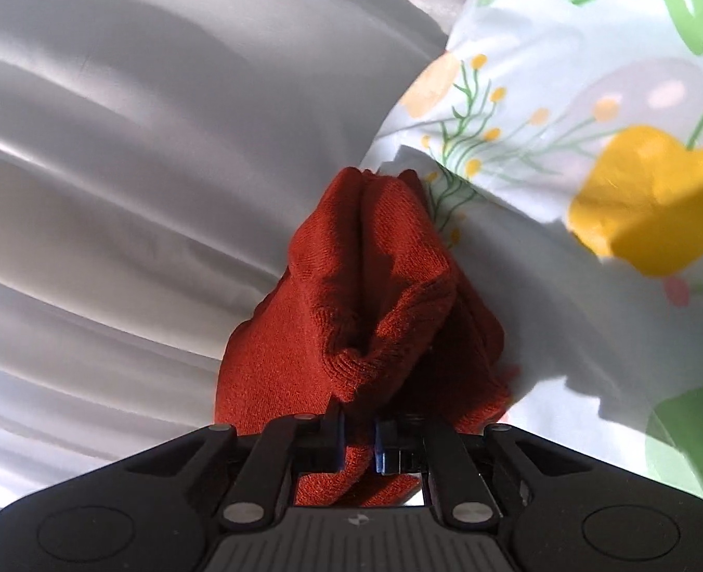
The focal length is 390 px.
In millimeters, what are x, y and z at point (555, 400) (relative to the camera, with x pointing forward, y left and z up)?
(117, -71, -39)

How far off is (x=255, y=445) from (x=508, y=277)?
0.405ft

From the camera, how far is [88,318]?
1.282ft

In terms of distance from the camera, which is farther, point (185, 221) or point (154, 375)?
point (154, 375)

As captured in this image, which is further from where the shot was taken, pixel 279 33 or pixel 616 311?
pixel 279 33

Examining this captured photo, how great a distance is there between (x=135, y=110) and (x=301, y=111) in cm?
17.5

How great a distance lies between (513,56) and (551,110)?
2.45 inches

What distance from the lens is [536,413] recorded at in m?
0.122

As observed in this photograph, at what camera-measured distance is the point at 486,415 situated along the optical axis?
12.8 centimetres

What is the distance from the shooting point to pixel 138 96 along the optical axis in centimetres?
31.5

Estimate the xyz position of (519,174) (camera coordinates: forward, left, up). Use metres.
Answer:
(0.167, -0.079, 0.054)

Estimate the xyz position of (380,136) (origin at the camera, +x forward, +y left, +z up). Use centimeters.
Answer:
(33.5, -2.6, 13.6)

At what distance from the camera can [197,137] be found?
0.361 metres

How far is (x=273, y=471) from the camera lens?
0.068 meters

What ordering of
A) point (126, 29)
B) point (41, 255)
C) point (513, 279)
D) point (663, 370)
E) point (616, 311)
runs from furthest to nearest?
1. point (41, 255)
2. point (126, 29)
3. point (513, 279)
4. point (616, 311)
5. point (663, 370)

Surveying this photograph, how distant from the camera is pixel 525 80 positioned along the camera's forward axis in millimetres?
180

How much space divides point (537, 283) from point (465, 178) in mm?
86

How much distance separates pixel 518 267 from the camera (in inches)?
5.95

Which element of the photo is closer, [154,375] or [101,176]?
[101,176]

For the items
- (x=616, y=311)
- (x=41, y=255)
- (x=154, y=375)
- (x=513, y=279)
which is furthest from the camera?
(x=154, y=375)

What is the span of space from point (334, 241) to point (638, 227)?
0.427ft

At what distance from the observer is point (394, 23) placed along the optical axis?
331 millimetres

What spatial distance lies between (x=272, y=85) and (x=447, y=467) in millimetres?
381
